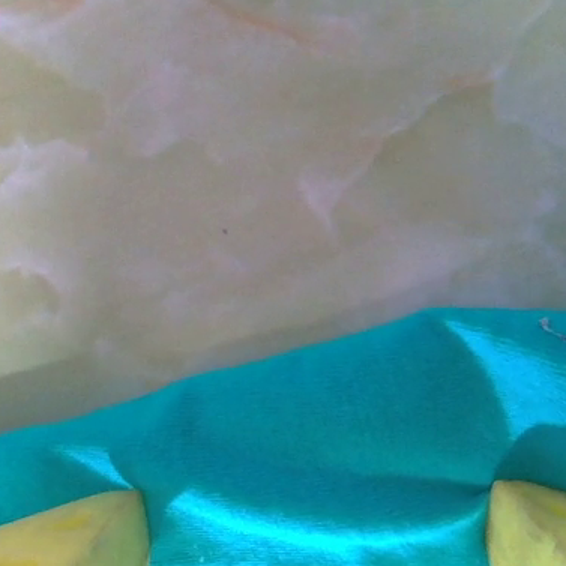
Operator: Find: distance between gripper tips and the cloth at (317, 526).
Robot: I'd put it at 0.4 centimetres.
